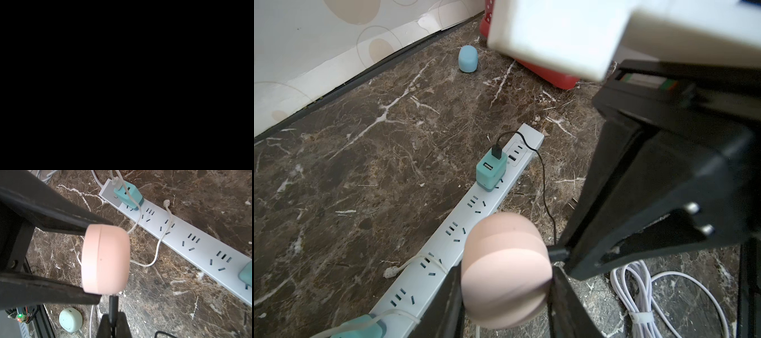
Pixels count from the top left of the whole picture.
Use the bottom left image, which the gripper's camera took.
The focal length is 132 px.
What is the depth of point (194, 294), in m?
0.208
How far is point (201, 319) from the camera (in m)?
0.198
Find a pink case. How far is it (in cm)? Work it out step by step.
Position in the image: (106, 259)
Endpoints: (81, 257), (129, 261)
Span in the image = sqrt((129 - 81)^2 + (261 - 257)^2) = 48 px
Actual span: about 2.6 cm
Depth = focal length * actual span / span in the image = 132 * 2.6 / 48 = 7.1 cm
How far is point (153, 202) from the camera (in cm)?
27.5
